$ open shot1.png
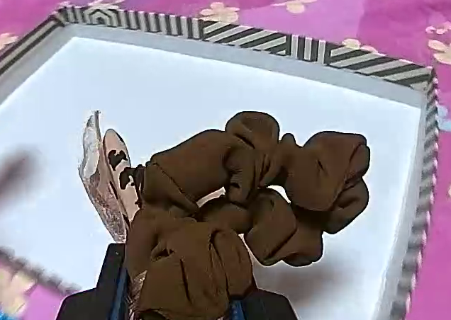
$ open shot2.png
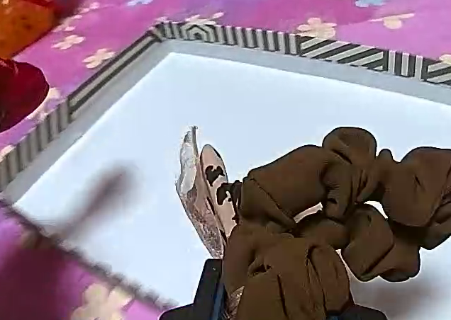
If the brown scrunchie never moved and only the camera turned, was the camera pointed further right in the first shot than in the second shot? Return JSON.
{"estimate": "yes"}
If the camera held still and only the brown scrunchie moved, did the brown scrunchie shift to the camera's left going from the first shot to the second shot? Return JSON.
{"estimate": "no"}
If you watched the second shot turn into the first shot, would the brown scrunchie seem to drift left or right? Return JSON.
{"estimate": "left"}
